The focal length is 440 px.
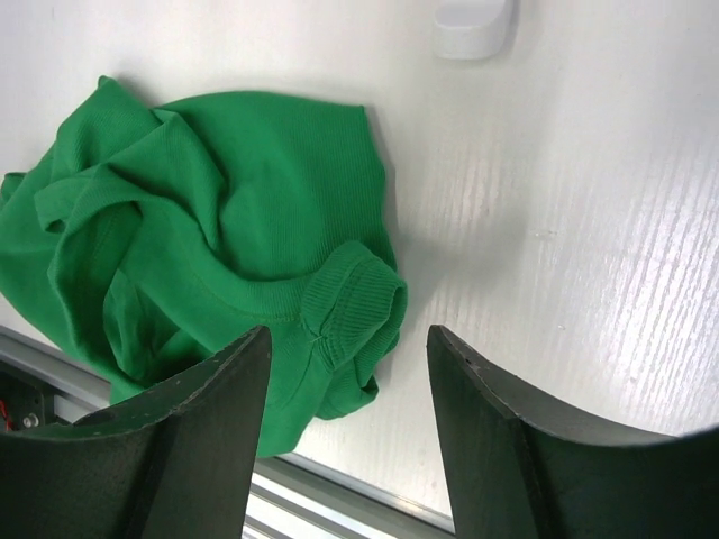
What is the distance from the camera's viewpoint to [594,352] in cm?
20.9

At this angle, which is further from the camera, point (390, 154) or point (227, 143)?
point (227, 143)

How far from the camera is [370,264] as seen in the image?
189 mm

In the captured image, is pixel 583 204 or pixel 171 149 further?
pixel 171 149

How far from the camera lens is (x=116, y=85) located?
0.932ft

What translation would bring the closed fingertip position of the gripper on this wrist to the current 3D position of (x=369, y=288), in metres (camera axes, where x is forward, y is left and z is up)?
(0.032, -0.008, 0.014)

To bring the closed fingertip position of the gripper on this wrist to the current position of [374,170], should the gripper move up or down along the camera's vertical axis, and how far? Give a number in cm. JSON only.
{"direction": "up", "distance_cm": 7.3}

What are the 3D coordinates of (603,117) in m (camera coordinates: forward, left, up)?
(0.190, -0.106, 0.068)

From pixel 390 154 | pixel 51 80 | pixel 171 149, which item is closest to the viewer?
pixel 390 154

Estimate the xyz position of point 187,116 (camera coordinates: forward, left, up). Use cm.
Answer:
(26.6, 10.5, 9.6)

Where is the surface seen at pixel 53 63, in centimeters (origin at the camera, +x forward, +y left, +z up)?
(32.7, 23.0, 15.8)

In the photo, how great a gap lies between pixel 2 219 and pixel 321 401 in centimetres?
28.1

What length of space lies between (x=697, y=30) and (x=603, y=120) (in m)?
0.043

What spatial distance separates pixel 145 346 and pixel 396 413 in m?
0.187

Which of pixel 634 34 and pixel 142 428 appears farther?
pixel 634 34

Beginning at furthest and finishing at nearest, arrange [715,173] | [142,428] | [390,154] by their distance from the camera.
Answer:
1. [390,154]
2. [715,173]
3. [142,428]

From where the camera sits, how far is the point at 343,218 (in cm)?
22.4

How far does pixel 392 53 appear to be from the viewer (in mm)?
222

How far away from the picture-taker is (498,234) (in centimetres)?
21.7

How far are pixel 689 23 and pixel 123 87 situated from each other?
12.19 inches

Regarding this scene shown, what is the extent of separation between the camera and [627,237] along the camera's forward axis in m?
0.194

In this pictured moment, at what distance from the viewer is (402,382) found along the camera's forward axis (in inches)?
10.01

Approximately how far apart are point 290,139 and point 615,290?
176 mm

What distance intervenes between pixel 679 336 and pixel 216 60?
288 mm

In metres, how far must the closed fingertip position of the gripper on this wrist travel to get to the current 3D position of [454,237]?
0.101

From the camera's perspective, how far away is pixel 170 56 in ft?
0.921

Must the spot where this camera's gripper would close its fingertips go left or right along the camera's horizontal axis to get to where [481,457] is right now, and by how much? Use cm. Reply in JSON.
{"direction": "right", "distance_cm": 2.8}
